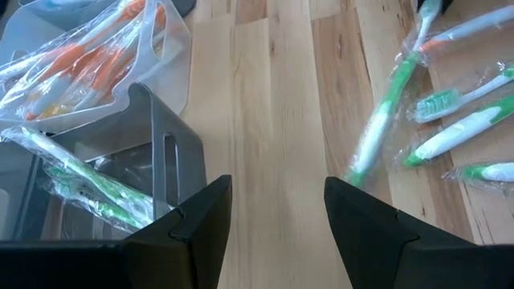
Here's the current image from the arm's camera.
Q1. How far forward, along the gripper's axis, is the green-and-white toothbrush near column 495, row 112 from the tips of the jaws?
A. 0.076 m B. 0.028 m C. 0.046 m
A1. A

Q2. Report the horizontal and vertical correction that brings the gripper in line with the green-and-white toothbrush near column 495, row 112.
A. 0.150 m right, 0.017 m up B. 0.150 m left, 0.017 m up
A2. A

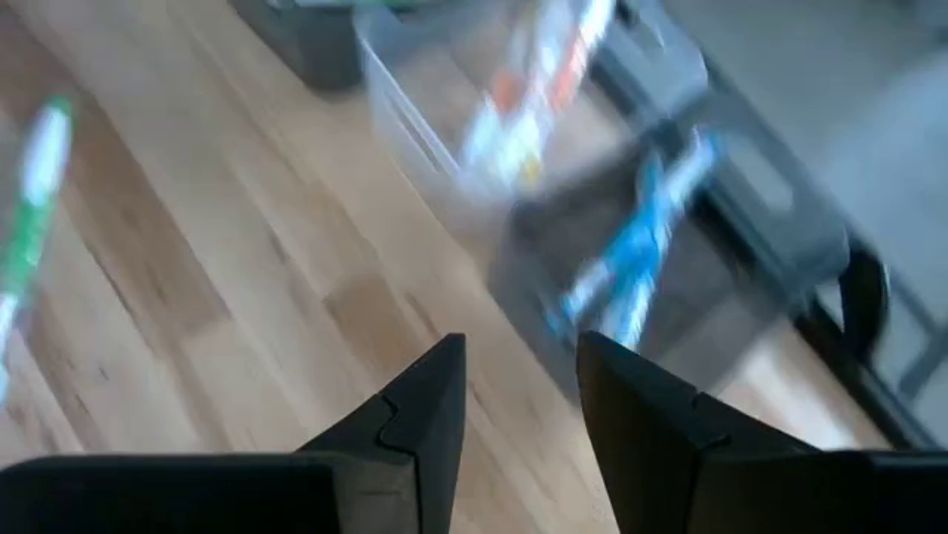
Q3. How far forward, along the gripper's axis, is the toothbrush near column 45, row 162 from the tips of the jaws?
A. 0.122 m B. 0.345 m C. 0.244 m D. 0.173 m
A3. D

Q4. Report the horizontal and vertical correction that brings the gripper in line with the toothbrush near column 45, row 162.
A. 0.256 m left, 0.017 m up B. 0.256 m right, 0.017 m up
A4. A

